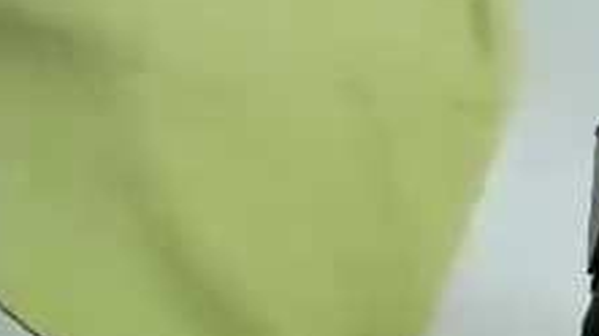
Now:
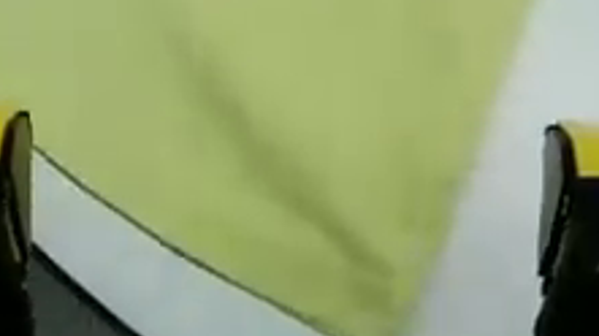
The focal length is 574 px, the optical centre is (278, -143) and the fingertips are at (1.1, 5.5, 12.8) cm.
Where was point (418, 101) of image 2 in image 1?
[373, 263]
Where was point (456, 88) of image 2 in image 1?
[412, 251]
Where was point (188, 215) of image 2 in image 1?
out of view
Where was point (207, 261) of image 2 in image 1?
out of view
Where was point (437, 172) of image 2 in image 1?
[392, 332]
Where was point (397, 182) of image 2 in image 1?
out of view
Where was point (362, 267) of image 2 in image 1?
out of view
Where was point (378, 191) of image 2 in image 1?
out of view
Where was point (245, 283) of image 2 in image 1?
out of view
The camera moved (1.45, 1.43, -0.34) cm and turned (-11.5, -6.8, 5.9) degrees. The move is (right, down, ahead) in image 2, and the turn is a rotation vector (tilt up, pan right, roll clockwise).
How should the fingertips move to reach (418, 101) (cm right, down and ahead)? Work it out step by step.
Same point in image 1: (373, 263)
Lens distortion: too large to triangulate
Depth by eye ≈ 16.1 cm
Right of the camera ≈ 4.3 cm
Down from the camera ≈ 7.5 cm
From the fingertips = (right, down, depth) − fingertips = (4.3, 7.5, 16.1) − (1.1, 5.5, 12.8) = (3.2, 2.0, 3.3) cm
Would the fingertips close on that exact spot? no
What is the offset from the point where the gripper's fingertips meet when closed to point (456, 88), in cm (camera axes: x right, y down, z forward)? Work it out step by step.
Same point in image 1: (412, 251)
Lens distortion: too large to triangulate
Depth by eye ≈ 15.9 cm
Right of the camera ≈ 5.4 cm
Down from the camera ≈ 7.0 cm
From the fingertips = (right, down, depth) − fingertips = (5.4, 7.0, 15.9) − (1.1, 5.5, 12.8) = (4.3, 1.5, 3.1) cm
Would the fingertips close on that exact spot? no
